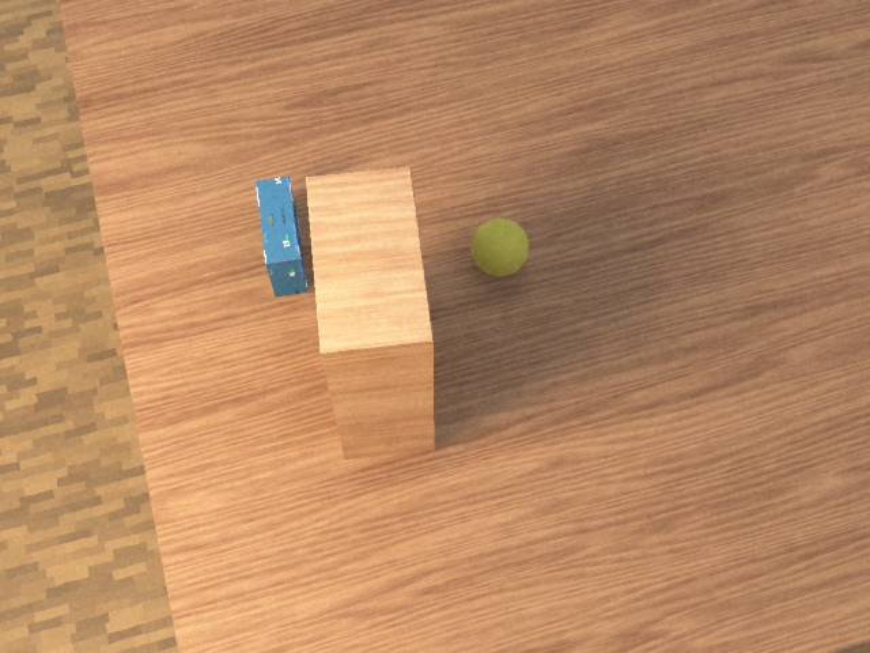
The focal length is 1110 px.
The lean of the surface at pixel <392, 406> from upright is 0°.
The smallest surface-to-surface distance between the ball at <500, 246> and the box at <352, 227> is 2.7 inches.
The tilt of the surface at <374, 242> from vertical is 90°.
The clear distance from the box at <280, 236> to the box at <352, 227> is 1.3 inches.
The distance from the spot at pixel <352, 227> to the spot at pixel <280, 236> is 8.4 inches.
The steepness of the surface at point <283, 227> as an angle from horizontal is 0°.
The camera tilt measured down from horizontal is 65°.
